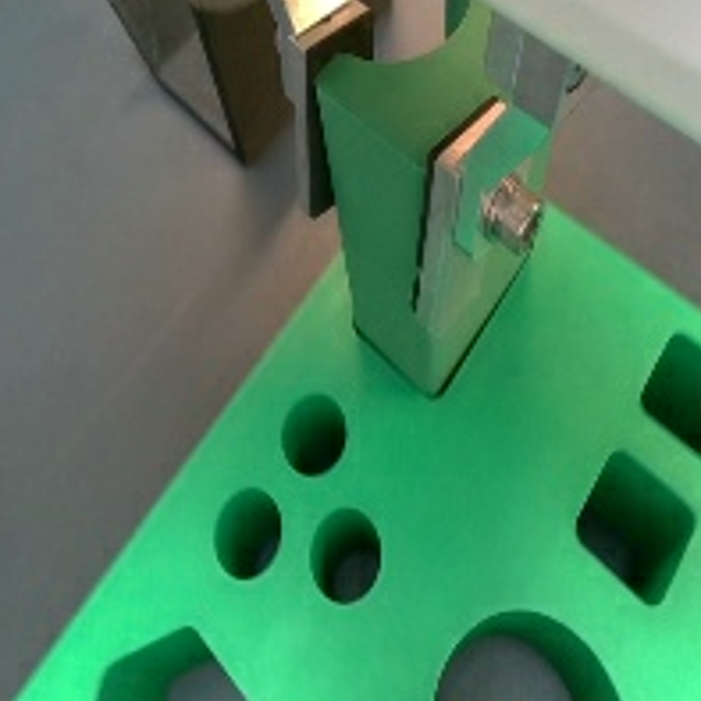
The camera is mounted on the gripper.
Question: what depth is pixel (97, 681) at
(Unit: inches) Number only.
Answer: 6.5

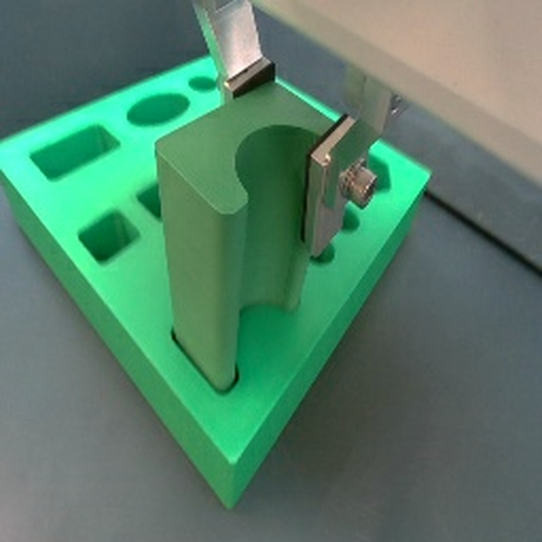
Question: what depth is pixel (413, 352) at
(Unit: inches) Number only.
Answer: 9.2

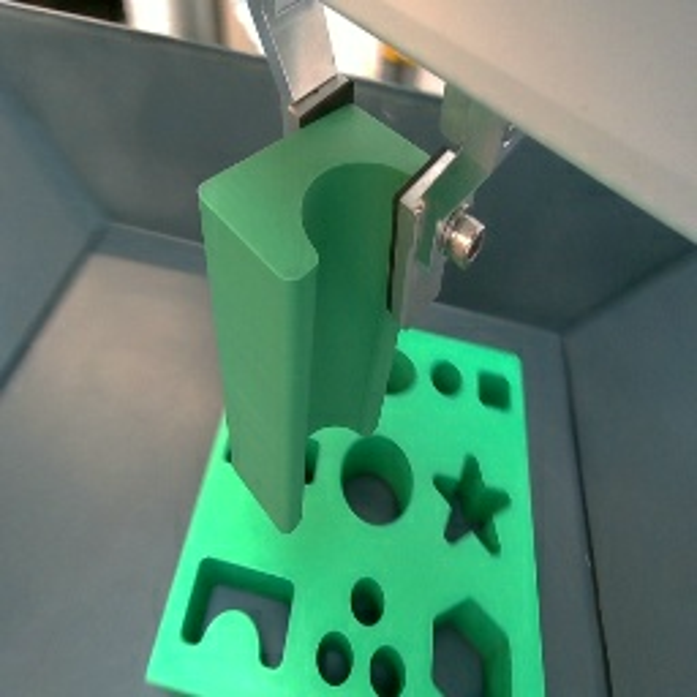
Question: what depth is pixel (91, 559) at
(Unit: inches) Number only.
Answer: 12.2

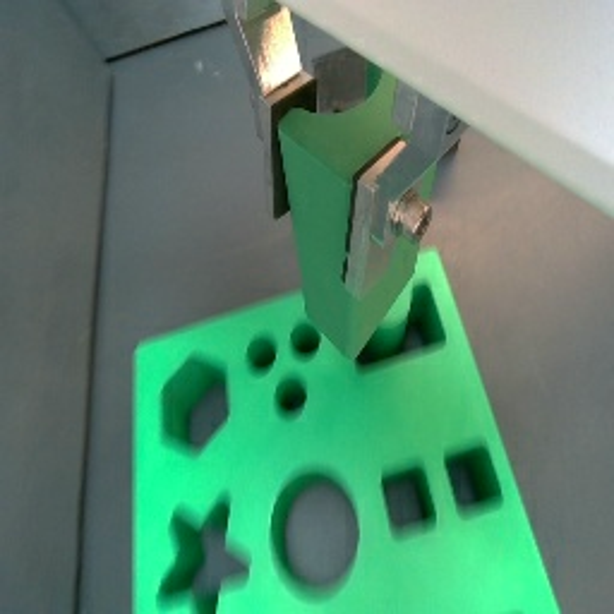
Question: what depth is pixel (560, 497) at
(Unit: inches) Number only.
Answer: 9.9

